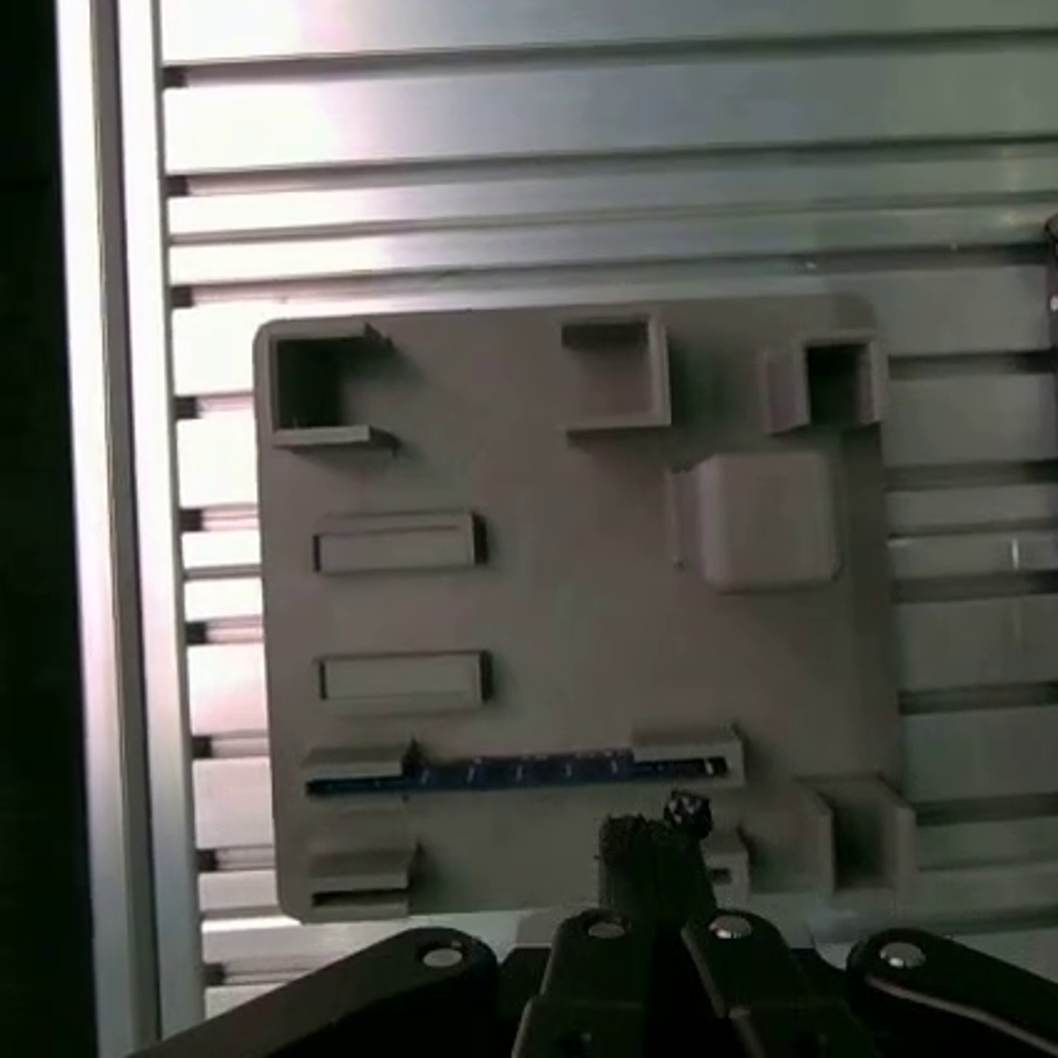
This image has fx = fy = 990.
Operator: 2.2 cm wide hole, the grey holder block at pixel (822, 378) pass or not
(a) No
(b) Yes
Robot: (a)
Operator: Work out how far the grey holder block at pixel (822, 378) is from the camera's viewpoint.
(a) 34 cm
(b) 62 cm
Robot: (a)
